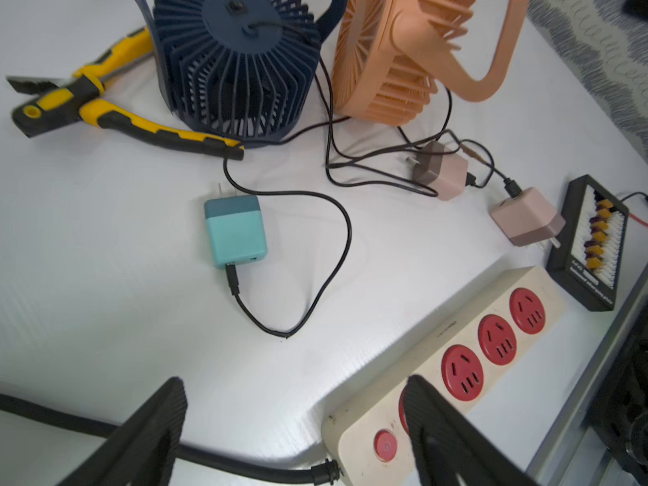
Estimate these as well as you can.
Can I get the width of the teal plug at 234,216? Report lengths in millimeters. Around 39 millimeters across.
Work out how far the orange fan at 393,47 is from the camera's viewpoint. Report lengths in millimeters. It's roughly 183 millimeters from the lens.
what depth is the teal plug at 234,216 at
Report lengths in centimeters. It's 20.2 centimeters away.
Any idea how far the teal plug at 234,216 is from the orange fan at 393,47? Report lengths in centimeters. My estimate is 15.4 centimeters.
